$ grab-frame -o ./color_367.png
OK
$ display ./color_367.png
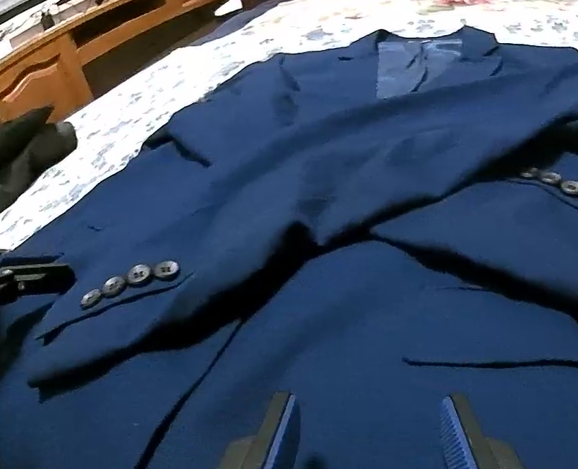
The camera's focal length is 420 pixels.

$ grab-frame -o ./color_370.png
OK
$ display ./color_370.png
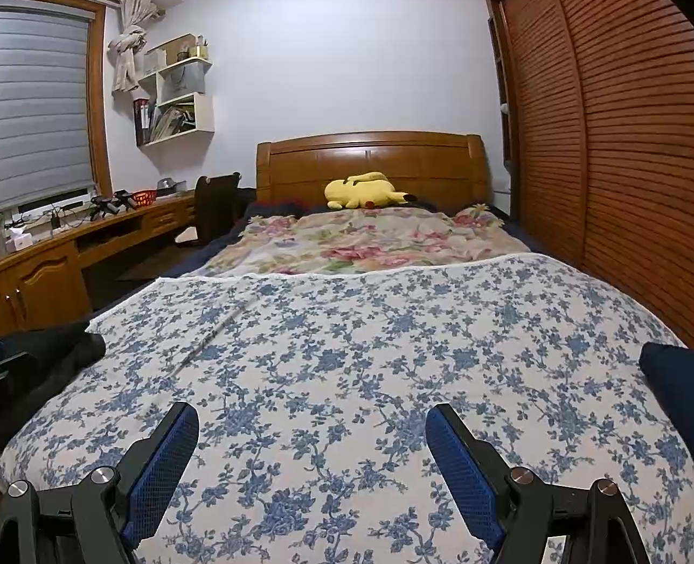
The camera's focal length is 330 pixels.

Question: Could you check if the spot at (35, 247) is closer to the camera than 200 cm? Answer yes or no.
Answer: yes

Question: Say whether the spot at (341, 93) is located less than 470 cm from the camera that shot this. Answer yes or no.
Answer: yes

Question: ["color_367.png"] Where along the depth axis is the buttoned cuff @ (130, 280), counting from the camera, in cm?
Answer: 19.6 cm

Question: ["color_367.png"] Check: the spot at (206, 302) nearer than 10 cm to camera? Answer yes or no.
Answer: no

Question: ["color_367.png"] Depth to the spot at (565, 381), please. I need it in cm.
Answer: 11.5 cm

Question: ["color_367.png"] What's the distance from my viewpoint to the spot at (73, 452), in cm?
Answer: 14.3 cm

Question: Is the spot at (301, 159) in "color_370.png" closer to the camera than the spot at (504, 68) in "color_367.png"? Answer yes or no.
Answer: no

